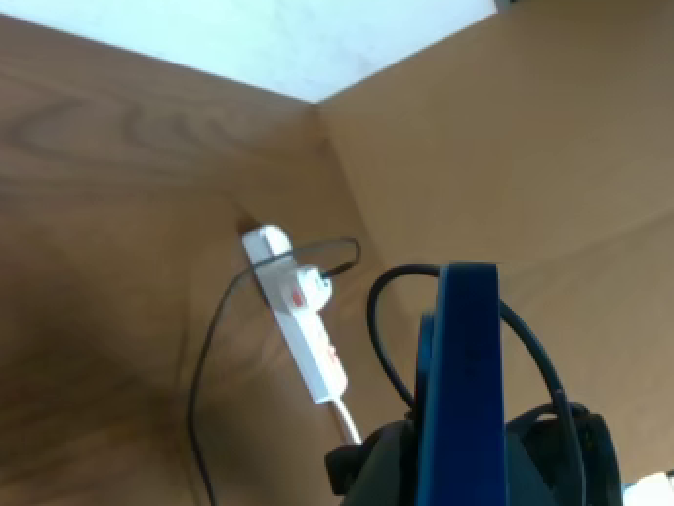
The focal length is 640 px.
From this vantage point, how far off is pixel (227, 352) (cm)?
The depth of pixel (227, 352) is 62.3 cm.

Give the depth of pixel (387, 155) relative to the camera. Report lengths in cm.
The camera sees pixel (387, 155) at a depth of 108.9 cm.

How far is pixel (317, 18) from where the picture was taken (cm)?
The camera is separated from pixel (317, 18) by 75.8 cm.

How far is it from pixel (28, 362) over to pixel (227, 352) (cm)?
Straight-line distance, pixel (28, 362) to pixel (227, 352): 20.9 cm.

how far away is pixel (28, 362) from the camera in this shot
Report lengths in cm.
The depth of pixel (28, 362) is 43.5 cm.

